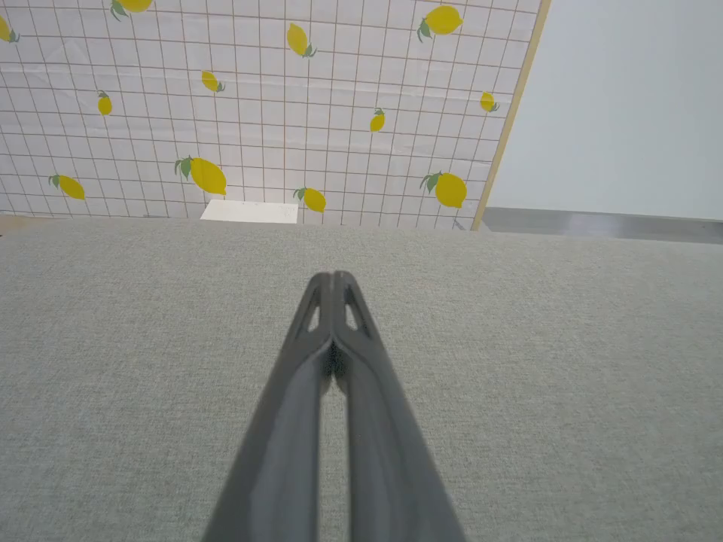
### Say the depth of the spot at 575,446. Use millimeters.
220

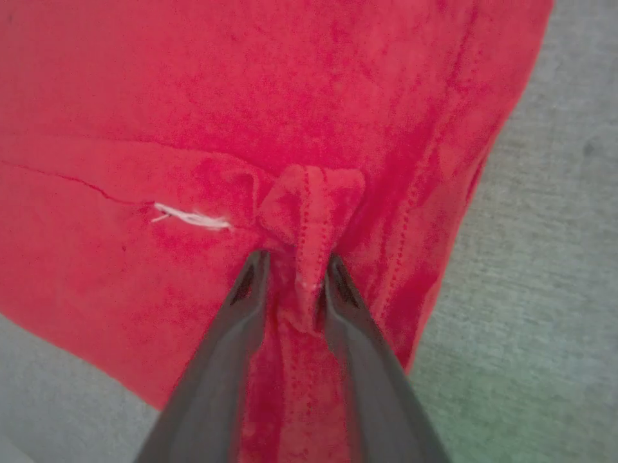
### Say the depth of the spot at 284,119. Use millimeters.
102

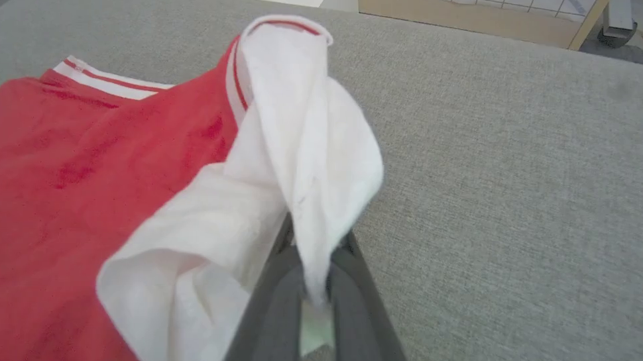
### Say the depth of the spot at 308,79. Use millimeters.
110

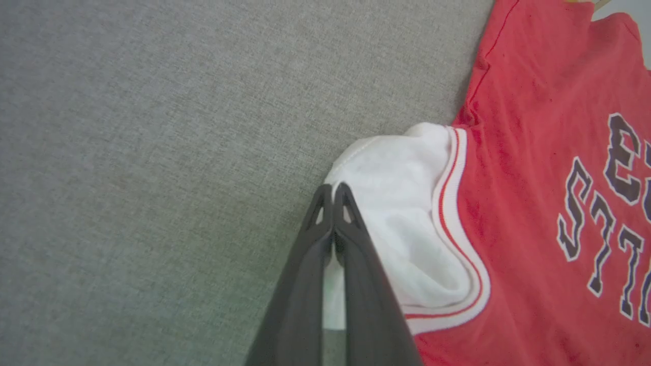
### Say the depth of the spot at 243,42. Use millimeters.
142

